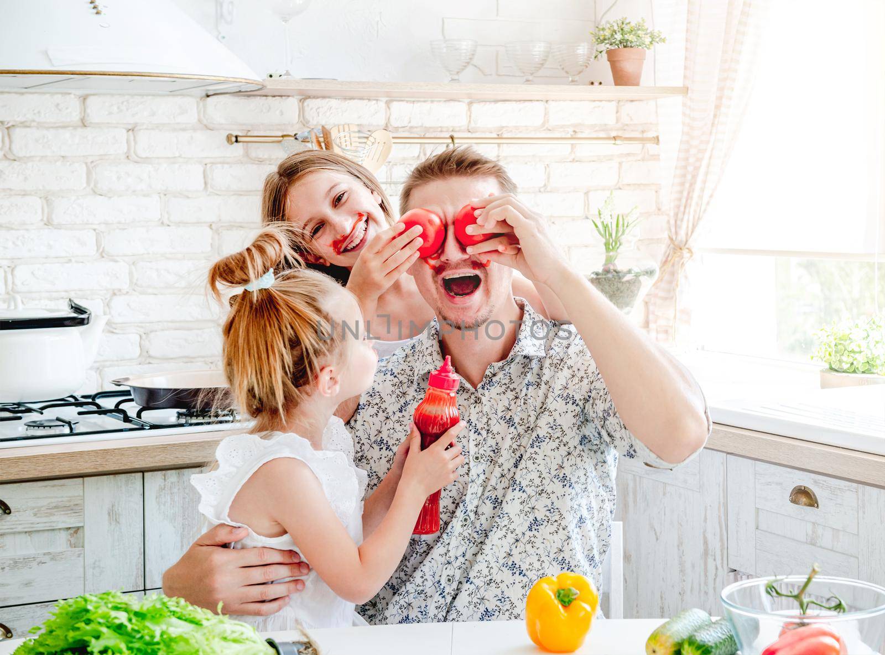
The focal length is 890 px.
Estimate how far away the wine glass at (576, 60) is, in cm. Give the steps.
Opposite edges: (573, 42), (573, 84)
Actual size: about 14.5 cm
Size in pixels = 84 - 42 = 42 px
Distance from the camera = focal length * actual size / size in pixels = 890 * 14.5 / 42 = 307.3 cm
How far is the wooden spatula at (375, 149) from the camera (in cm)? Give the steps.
Opposite edges: (383, 129), (373, 174)
Actual size: about 14.2 cm
Size in pixels = sqrt((383 - 373)^2 + (174 - 129)^2) = 46 px
Distance from the camera = focal length * actual size / size in pixels = 890 * 14.2 / 46 = 274.7 cm
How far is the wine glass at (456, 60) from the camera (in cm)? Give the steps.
Opposite edges: (430, 47), (477, 47)
Actual size: about 15.1 cm
Size in pixels = 477 - 430 = 47 px
Distance from the camera = focal length * actual size / size in pixels = 890 * 15.1 / 47 = 285.9 cm
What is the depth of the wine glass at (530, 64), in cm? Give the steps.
Opposite edges: (505, 49), (550, 49)
Actual size: about 15.1 cm
Size in pixels = 550 - 505 = 45 px
Distance from the camera = focal length * actual size / size in pixels = 890 * 15.1 / 45 = 298.6 cm
